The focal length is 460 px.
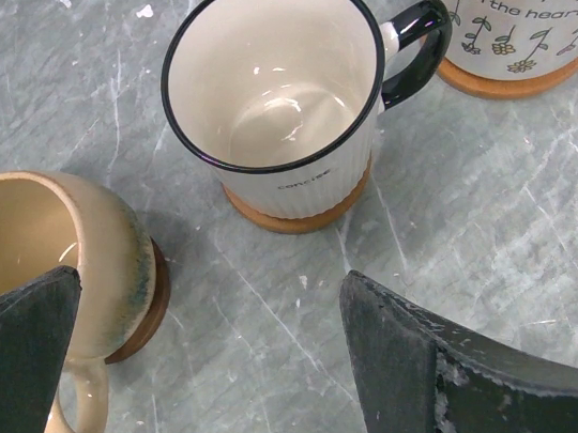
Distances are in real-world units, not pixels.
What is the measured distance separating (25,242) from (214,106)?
130mm

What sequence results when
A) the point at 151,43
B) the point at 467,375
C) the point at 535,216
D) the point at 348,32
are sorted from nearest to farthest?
the point at 467,375
the point at 348,32
the point at 535,216
the point at 151,43

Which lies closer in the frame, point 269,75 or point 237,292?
point 269,75

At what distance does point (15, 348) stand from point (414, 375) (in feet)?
0.284

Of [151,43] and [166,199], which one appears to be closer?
[166,199]

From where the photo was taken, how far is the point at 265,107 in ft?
0.814

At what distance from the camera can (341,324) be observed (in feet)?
0.848

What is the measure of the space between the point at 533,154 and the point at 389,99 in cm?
9.0

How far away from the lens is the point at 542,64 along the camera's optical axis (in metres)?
0.250

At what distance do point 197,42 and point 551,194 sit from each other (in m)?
0.199

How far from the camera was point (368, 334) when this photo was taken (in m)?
0.123

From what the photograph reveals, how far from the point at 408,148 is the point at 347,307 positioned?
0.516 ft

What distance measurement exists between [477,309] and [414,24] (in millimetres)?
147

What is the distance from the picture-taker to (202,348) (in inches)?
10.37

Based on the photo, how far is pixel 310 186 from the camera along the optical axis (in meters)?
0.201

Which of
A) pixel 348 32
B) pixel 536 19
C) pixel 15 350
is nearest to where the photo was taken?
pixel 15 350

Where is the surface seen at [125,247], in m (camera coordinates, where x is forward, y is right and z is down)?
(0.209, -0.077, 0.015)

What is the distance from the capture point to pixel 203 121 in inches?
8.42

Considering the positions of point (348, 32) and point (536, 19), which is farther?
point (536, 19)

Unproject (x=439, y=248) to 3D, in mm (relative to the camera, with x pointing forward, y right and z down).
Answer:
(262, 80, 17)

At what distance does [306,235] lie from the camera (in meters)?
0.272

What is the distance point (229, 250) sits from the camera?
27.5 cm

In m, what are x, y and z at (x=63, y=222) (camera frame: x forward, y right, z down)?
(0.253, -0.130, 0.004)
